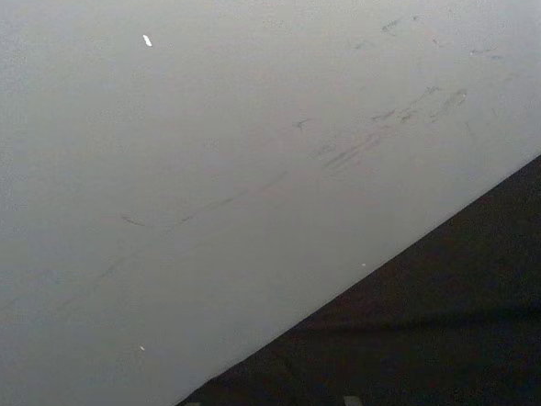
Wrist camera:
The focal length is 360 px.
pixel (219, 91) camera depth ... 378mm.
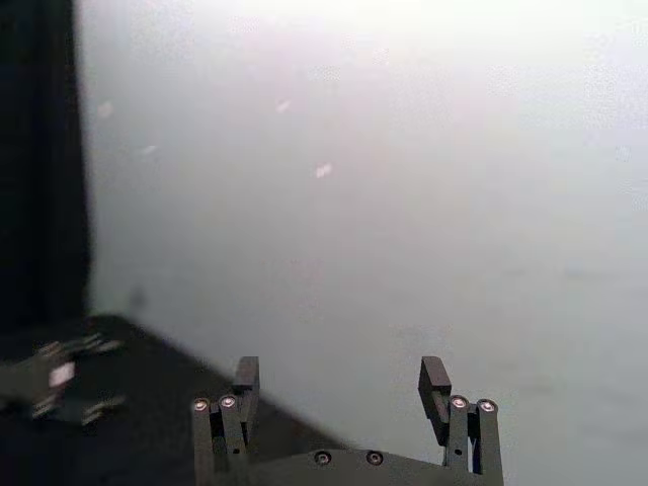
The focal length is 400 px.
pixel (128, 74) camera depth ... 801mm.
